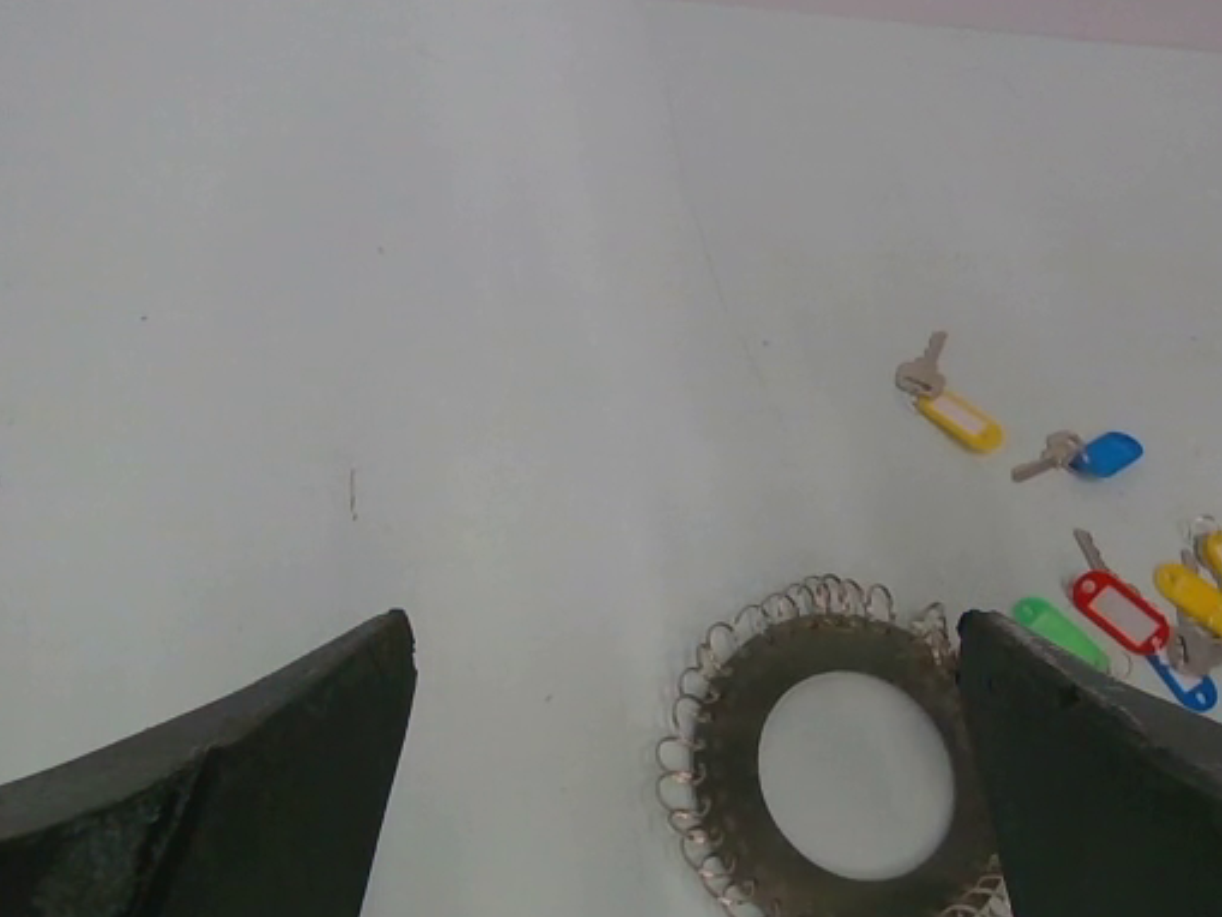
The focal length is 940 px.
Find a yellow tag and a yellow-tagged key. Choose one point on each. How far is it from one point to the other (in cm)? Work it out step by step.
Yellow tag: at (959, 418), depth ≈ 47.9 cm
Yellow-tagged key: at (1182, 586), depth ≈ 45.7 cm
Offset across the image ≈ 13.4 cm
Depth offset = 47.9 − 45.7 = 2.2 cm
Straight-line distance = √(offset across the image² + depth offset²) = √(13.4² + 2.2²) = 13.6 cm
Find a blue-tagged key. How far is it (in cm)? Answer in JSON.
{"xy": [1107, 454], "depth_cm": 48.3}
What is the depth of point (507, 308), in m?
0.461
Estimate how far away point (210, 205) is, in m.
0.453
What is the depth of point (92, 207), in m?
0.437
